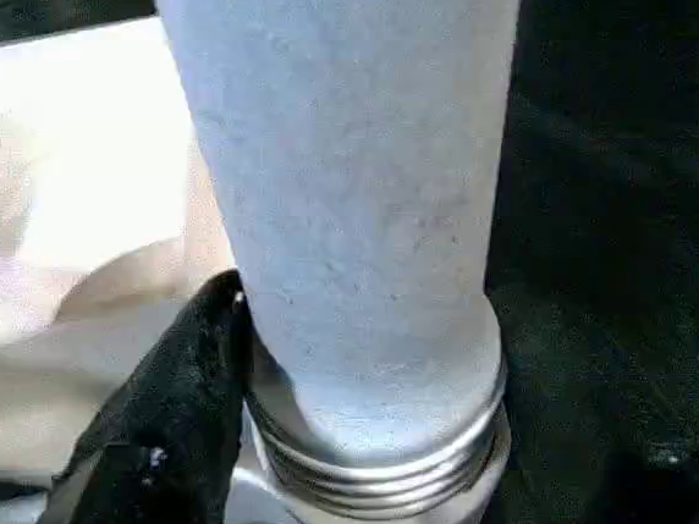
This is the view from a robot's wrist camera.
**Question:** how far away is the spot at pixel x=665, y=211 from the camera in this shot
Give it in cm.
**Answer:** 19.6 cm

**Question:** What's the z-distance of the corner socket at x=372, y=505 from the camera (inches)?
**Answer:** 3.1 in

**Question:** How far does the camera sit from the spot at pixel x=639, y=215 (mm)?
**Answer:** 196 mm

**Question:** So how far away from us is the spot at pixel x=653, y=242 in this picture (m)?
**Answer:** 0.185 m

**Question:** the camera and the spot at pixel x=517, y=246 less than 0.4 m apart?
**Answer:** yes

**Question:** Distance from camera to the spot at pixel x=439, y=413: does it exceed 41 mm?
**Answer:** yes

